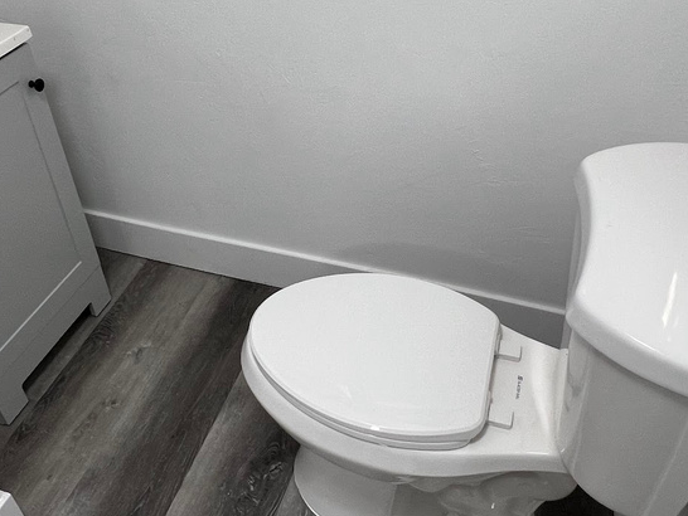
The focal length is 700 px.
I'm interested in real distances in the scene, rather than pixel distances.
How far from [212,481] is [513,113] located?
96cm

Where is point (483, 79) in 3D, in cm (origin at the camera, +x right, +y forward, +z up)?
(26, 132, 34)

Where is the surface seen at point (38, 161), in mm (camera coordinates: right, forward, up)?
(-668, 1483, 211)

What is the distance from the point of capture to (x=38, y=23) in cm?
159

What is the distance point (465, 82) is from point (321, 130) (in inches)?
13.5

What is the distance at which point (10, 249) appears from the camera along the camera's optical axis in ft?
4.79

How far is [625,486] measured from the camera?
95 centimetres

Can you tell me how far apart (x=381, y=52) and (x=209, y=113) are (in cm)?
46

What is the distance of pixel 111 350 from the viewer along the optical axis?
1.76m

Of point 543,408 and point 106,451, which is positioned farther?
point 106,451

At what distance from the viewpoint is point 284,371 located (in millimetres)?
1141

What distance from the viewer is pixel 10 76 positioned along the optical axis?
1.34 metres

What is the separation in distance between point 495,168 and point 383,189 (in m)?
0.26

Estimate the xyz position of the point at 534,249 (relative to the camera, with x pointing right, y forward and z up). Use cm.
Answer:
(41, 155, 2)

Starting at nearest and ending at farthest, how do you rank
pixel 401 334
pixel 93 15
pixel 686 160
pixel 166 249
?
pixel 686 160 → pixel 401 334 → pixel 93 15 → pixel 166 249

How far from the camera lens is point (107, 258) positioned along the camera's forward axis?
2.04 meters

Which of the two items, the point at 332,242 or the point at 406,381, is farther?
the point at 332,242

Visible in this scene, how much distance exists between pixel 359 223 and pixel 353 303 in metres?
0.47

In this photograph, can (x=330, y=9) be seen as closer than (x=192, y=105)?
Yes

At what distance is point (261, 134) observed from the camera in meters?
1.59

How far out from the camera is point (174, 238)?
1918 millimetres

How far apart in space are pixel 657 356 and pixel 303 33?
3.05 feet

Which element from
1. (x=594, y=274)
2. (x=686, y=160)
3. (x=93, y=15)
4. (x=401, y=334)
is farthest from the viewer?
(x=93, y=15)
